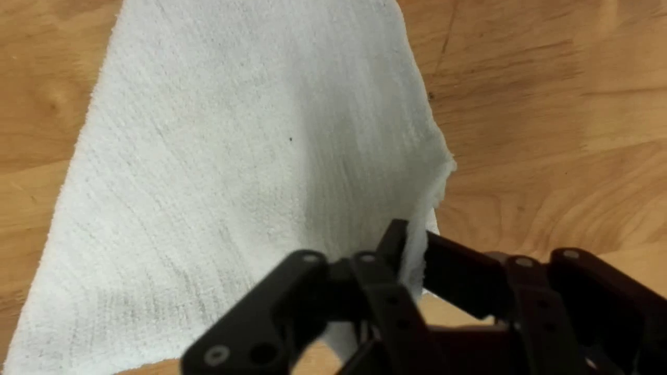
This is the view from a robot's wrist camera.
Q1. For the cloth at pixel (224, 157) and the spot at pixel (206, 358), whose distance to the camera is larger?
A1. cloth at pixel (224, 157)

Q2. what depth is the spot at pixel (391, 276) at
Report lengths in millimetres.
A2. 113

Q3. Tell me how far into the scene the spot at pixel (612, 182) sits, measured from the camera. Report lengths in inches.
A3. 10.4

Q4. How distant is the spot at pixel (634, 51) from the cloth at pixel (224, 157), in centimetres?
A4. 26.2

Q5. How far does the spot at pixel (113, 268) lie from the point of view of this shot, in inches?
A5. 9.9

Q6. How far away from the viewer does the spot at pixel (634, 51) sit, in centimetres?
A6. 23.6

